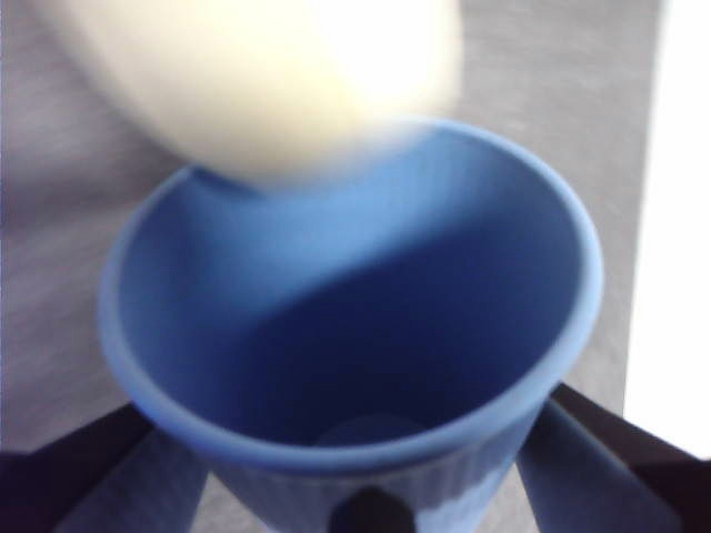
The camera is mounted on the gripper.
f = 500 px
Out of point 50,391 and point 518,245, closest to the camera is point 518,245.
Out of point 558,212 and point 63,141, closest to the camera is point 558,212.
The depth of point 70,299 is fifteen centimetres.
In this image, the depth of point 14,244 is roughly fourteen centimetres.
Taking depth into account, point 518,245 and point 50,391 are fourteen centimetres apart.
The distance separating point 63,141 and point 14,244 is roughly three centimetres.
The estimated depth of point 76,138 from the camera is fourteen centimetres.
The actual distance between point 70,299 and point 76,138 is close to five centimetres.
